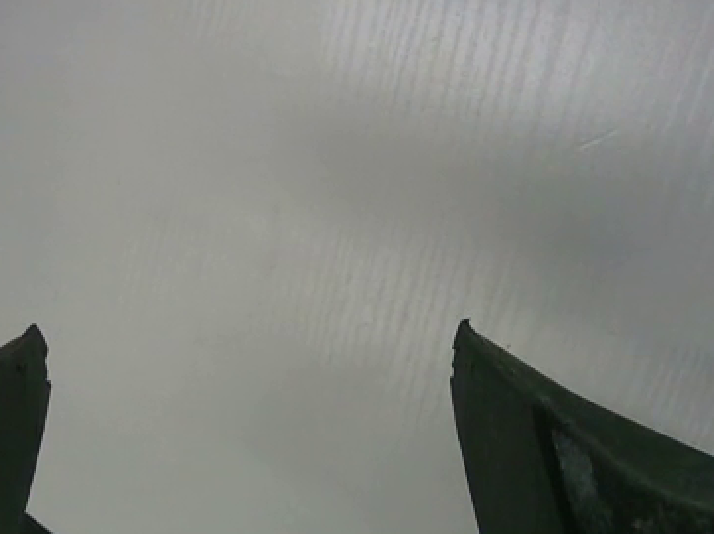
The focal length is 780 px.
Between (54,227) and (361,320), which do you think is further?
(54,227)

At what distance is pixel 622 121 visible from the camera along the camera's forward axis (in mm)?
224

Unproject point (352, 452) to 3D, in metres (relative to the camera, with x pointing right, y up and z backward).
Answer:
(-0.002, -0.065, -0.275)

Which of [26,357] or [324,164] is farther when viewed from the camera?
[324,164]

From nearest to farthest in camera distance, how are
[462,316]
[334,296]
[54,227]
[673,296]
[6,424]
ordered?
[6,424] < [673,296] < [462,316] < [334,296] < [54,227]

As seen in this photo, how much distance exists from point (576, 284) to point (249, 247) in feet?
0.38

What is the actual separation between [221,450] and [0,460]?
0.19 metres

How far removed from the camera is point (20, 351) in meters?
0.13

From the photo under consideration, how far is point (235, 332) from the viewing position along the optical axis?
0.959ft

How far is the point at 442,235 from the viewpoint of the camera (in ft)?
0.82

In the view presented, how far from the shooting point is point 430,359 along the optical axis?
0.26 m

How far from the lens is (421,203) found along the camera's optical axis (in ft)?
0.83

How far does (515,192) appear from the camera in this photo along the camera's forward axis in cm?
23.9

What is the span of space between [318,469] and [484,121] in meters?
0.14

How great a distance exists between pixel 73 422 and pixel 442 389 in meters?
0.18

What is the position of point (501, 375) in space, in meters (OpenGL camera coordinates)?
(0.022, -0.016, -0.120)

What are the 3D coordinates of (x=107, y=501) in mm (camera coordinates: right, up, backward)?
(-111, -104, -335)

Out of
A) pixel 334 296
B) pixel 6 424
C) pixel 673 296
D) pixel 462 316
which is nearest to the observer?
pixel 6 424

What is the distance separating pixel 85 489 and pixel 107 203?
13.1 cm

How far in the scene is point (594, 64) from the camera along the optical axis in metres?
0.23

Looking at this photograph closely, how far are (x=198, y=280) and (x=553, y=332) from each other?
0.443 ft

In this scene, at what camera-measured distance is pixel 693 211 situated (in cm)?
21.8

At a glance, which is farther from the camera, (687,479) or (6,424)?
(6,424)
